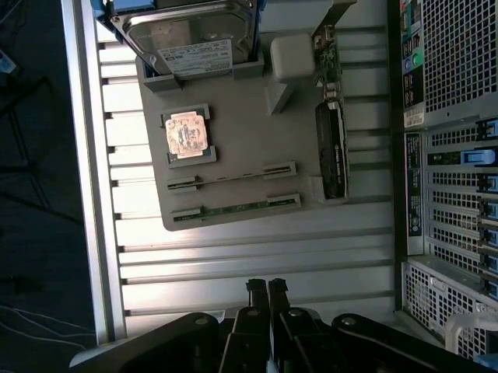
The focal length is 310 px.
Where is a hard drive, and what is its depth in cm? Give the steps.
Location: (189, 40)
Edge pixels: (125, 40), (254, 40)
Span in pixels = 254 - 125 = 129 px
Actual span ≈ 10.8 cm
Depth = focal length × actual span / span in pixels = 310 × 10.8 / 129 = 26.0 cm
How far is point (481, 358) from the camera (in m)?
0.224
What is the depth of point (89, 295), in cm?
119.8
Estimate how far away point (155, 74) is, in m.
0.320
